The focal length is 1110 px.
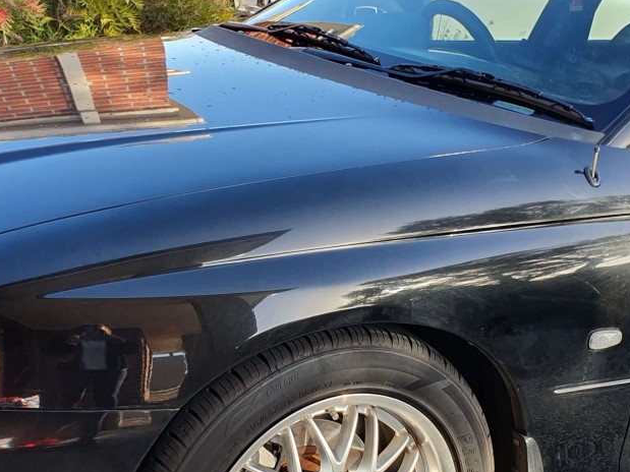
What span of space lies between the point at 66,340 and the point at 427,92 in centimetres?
127

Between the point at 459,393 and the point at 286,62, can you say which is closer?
the point at 459,393

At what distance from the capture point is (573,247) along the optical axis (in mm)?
2384

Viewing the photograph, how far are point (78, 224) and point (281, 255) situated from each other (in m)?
0.37

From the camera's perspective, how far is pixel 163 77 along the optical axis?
9.71 ft

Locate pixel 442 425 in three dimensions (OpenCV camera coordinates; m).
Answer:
(0.26, 0.39, 2.30)

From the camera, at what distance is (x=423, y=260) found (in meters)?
2.22

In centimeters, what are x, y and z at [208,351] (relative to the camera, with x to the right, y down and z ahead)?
(-19, 21, 200)

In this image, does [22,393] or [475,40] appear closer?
[22,393]

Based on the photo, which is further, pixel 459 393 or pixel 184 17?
pixel 184 17

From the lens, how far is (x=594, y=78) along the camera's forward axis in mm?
2780

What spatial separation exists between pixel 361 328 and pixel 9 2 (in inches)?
119

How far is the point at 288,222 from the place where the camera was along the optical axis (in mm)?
2130

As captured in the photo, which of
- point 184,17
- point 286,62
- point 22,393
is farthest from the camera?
point 184,17

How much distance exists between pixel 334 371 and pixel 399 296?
197 millimetres

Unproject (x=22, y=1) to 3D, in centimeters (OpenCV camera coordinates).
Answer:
(-120, -96, 465)

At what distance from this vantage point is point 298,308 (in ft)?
6.80

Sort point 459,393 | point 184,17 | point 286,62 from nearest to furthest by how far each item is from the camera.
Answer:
1. point 459,393
2. point 286,62
3. point 184,17

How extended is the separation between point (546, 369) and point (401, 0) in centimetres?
151

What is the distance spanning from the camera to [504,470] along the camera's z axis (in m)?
2.49

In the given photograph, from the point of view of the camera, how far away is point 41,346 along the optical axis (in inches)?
76.2

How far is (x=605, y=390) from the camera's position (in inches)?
97.1

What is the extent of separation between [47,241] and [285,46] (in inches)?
57.9
